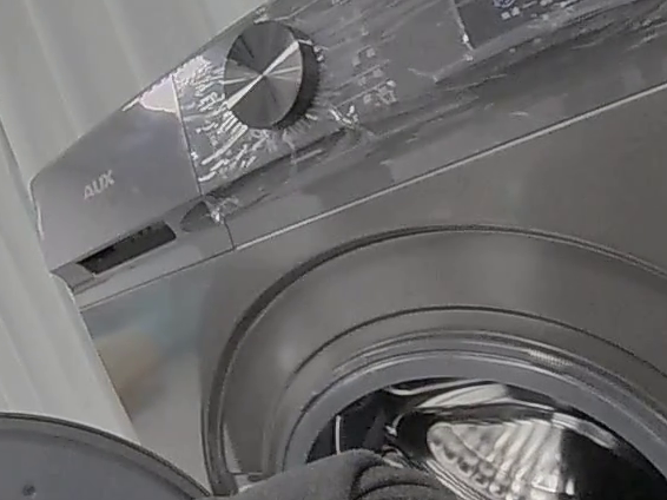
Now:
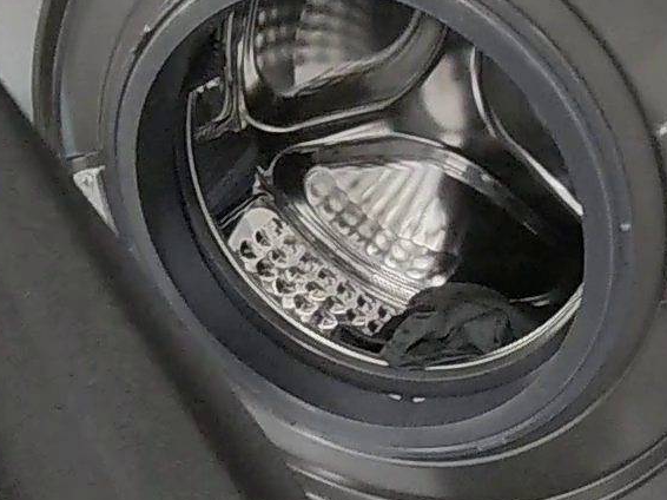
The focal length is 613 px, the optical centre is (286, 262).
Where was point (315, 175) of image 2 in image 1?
[438, 430]
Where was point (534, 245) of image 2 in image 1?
[655, 484]
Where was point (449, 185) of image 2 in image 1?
[570, 437]
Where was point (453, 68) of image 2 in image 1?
hidden
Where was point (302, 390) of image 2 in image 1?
out of view
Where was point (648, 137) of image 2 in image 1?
out of view
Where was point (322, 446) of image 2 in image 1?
out of view
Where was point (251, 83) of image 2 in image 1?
hidden
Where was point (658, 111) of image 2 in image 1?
out of view
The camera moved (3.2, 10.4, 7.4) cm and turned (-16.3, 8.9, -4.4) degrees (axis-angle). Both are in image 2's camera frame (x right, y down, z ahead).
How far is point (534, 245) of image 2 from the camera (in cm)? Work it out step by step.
Match in image 1: (655, 484)
Lens distortion: too large to triangulate
Estimated depth ≈ 60.7 cm
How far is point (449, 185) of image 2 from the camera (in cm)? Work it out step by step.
Match in image 1: (570, 437)
Lens distortion: too large to triangulate
Estimated depth ≈ 62.3 cm
